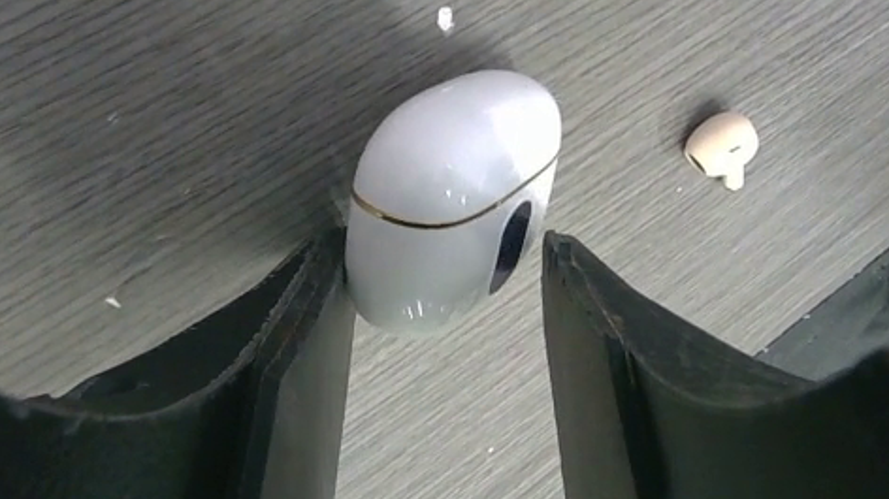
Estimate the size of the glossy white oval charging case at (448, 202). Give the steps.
Real size ≈ 4.8 cm
Edge pixels: (421, 331), (476, 71)
Apparent size = √((476 − 421)² + (331 − 71)²) = 266 px
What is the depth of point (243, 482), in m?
0.07
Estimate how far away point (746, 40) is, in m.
0.19
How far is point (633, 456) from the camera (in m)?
0.07
